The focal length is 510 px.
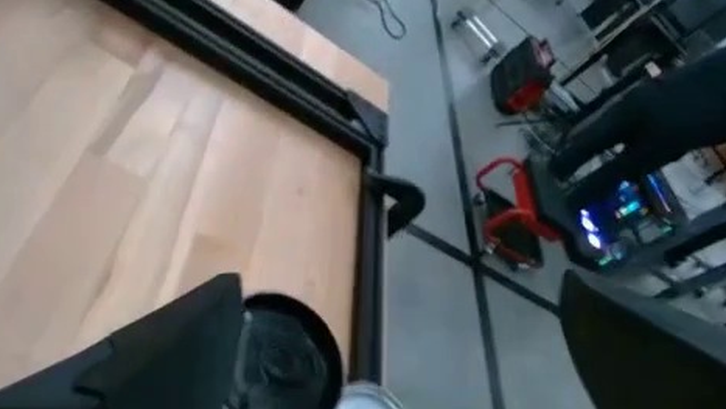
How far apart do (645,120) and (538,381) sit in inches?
53.58

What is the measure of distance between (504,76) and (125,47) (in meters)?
3.633

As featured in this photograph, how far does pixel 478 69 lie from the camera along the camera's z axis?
3964mm

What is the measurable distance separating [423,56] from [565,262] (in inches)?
62.42

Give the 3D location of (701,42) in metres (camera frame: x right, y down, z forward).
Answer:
(2.109, -1.005, 3.253)

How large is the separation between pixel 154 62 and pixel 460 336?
1786mm

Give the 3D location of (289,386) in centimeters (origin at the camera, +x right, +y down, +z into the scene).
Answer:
(-2.6, 6.5, 18.0)

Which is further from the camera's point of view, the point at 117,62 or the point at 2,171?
the point at 117,62

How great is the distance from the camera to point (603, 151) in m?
2.795

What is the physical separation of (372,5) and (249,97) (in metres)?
3.033

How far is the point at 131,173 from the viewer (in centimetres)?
38.0

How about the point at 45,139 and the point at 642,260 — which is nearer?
the point at 45,139

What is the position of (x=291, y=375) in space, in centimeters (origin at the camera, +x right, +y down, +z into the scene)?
(-2.6, 6.2, 18.3)

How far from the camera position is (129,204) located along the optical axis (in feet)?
1.195

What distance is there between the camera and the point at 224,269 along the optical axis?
385mm

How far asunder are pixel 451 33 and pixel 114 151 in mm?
3973

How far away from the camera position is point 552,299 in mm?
2685

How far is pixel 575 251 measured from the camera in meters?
3.096

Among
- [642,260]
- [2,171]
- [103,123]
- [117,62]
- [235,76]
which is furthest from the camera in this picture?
[642,260]

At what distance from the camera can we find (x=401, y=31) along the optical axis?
3.418m

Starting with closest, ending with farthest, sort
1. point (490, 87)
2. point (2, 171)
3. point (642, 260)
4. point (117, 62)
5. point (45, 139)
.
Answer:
point (2, 171)
point (45, 139)
point (117, 62)
point (642, 260)
point (490, 87)

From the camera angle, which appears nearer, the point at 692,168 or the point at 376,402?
the point at 376,402

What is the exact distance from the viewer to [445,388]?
1809 mm
